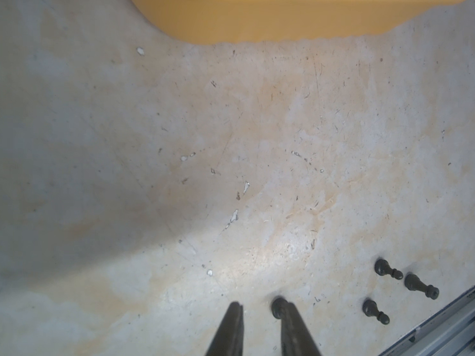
| L/R of the black pawn at (369, 308) w.r.t. gripper | right |
| finger-to-yellow-orange plastic storage box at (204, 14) gap | 5 inches |
| gripper-frame vertical shift to the black pawn at (369, 308) | down 4 inches |
| axial distance tip to the black pawn at (369, 308) | 3 inches |
